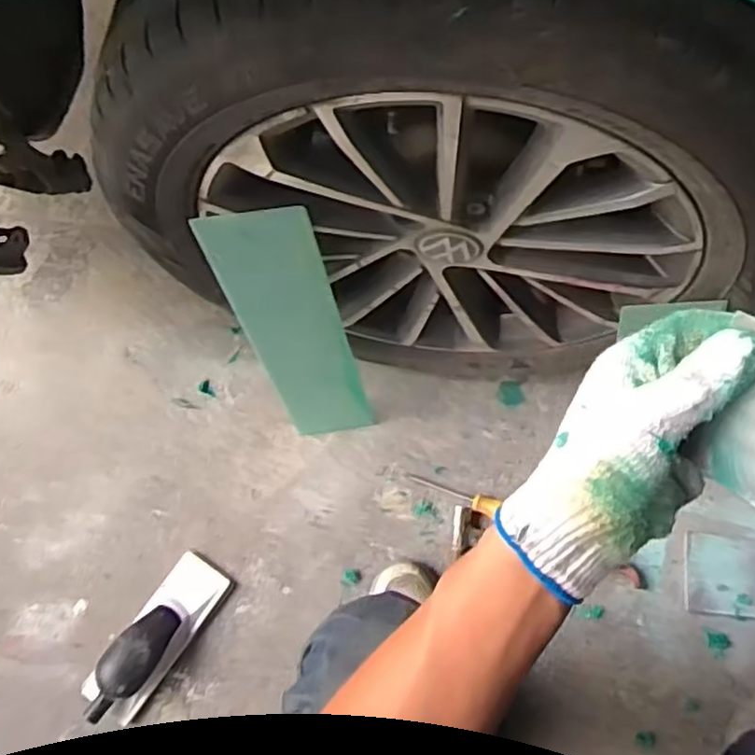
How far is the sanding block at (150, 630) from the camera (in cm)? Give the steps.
Endpoints: (213, 562), (90, 723)
True span: about 24.5 cm
Span in pixels = sqrt((213 - 90)^2 + (723 - 562)^2) = 203 px
Focal length: about 700 px
Distance = focal length * true span / span in pixels = 700 * 24.5 / 203 = 84.5 cm
